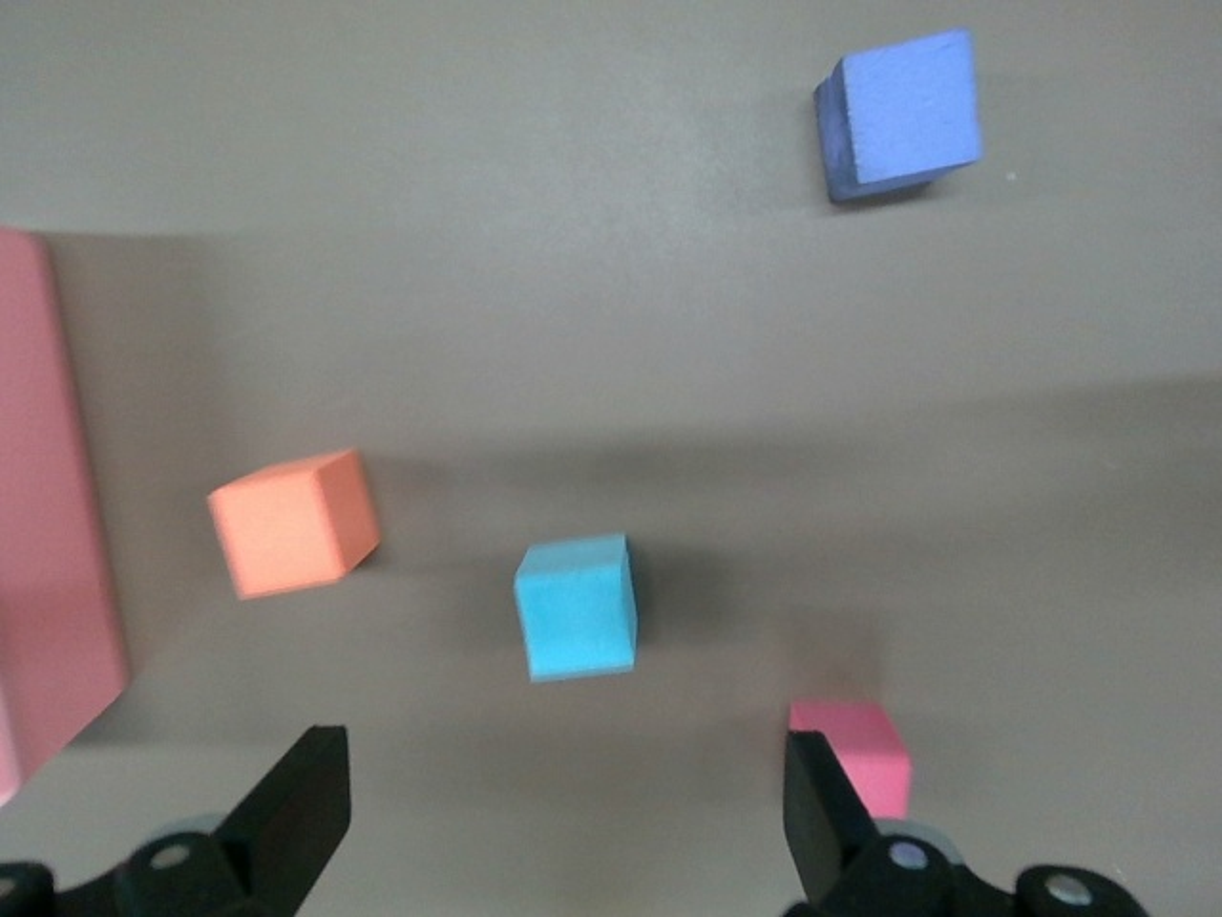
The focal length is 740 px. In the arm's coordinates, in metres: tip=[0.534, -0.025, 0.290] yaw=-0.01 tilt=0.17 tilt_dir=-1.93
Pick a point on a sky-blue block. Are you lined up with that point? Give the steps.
Sky-blue block: pixel (569, 583)
Going straight down, the gripper lands at: (626, 452)
Gap right in the image ≈ -0.028 m
Gap up in the image ≈ -0.057 m
Image right, in the arm's axes = (cos(yaw), sin(yaw)) = (cos(-0.01), sin(-0.01)) = (1.000, -0.010)
Image up, in the arm's axes = (-sin(yaw), cos(yaw)) = (0.010, 1.000)
Move = gap right * image right + gap up * image up = -0.028 * (1.000, -0.010) + (-0.057) * (0.010, 1.000) = (-0.029, -0.057) m
Goal = tip + move = (0.534, -0.025) + (-0.029, -0.057) = (0.505, -0.082) m
Distance to move = sqrt((-0.029)^2 + (-0.057)^2) = 0.064 m
Lined up (within 0.02 m)? 0.064 >= 0.02, so no
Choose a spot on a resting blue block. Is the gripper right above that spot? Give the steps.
Resting blue block: pixel (898, 104)
Going straight down, the gripper lands at: (626, 452)
Gap right in the image ≈ 0.134 m
Gap up in the image ≈ 0.178 m
Image right, in the arm's axes = (cos(yaw), sin(yaw)) = (cos(-0.01), sin(-0.01)) = (1.000, -0.010)
Image up, in the arm's axes = (-sin(yaw), cos(yaw)) = (0.010, 1.000)
Move = gap right * image right + gap up * image up = 0.134 * (1.000, -0.010) + 0.178 * (0.010, 1.000) = (0.136, 0.177) m
Goal = tip + move = (0.534, -0.025) + (0.136, 0.177) = (0.670, 0.152) m
Distance to move = sqrt(0.136^2 + 0.177^2) = 0.223 m
Lined up (within 0.02 m)? 0.223 >= 0.02, so no
